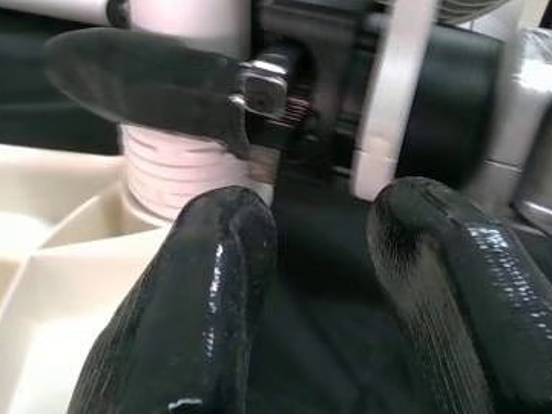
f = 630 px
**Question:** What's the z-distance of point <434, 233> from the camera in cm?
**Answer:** 7.7 centimeters

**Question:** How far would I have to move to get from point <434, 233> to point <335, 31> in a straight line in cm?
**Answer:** 8.9 centimeters

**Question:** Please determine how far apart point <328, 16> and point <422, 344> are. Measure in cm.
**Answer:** 9.7 centimeters

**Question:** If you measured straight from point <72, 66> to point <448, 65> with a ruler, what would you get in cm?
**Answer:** 9.8 centimeters

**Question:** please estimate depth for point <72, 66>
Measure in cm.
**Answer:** 16.2 centimeters

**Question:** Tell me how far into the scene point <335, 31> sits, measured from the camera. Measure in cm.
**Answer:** 15.2 centimeters

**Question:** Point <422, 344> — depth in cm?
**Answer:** 8.0 centimeters

